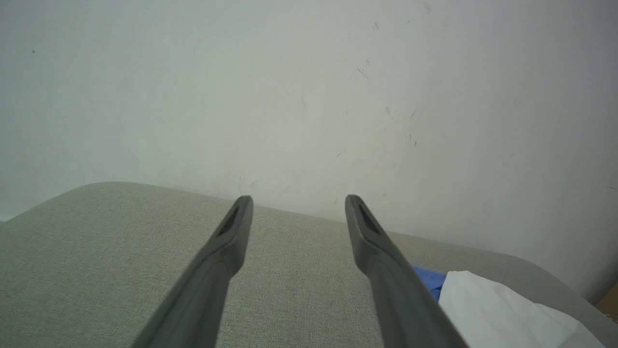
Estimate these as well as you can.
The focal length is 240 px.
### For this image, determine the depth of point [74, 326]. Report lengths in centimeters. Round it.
21 centimetres

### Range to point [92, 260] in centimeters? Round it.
27 centimetres

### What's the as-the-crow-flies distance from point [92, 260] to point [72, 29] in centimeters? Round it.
52 centimetres

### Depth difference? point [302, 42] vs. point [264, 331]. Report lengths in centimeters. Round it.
27 centimetres

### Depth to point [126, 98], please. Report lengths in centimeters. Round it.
54 centimetres

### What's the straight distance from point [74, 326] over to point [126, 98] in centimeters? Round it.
49 centimetres

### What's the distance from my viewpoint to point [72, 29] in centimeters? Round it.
48 centimetres

